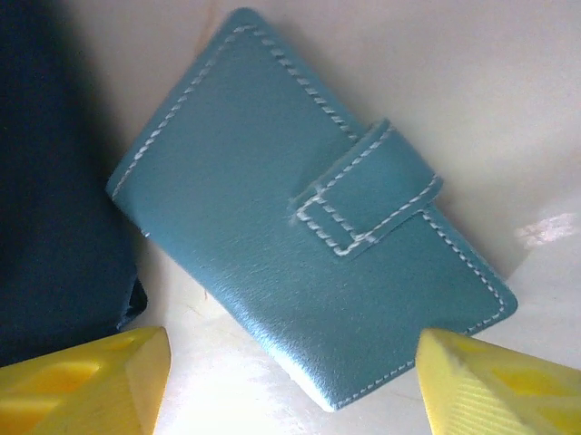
how far away is the teal wallet at [309, 236] from the point at [337, 195]
(Unit: centimetres) Answer in JSON. Answer: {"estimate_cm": 1.4}
What depth does the camera see the teal wallet at [309, 236] at (centimetres)? Answer in JSON. Answer: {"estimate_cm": 9.6}
How far away from the viewer does the point at [215, 202] sit (centimetres)? Answer in JSON. Answer: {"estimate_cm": 9.9}
Is the point at [89, 273] more than 6 centimetres from where the picture was taken? Answer in JSON. Answer: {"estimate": true}
Does the camera see the point at [478, 347] at a greater distance than the point at [152, 24]? Answer in JSON. Answer: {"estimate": false}
How far does the camera sit from the point at [134, 190] (centimetres)? Answer in JSON. Answer: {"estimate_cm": 10.6}
Report the depth value at the point at [337, 195]. (Unit: centimetres) Answer in JSON. Answer: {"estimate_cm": 8.9}
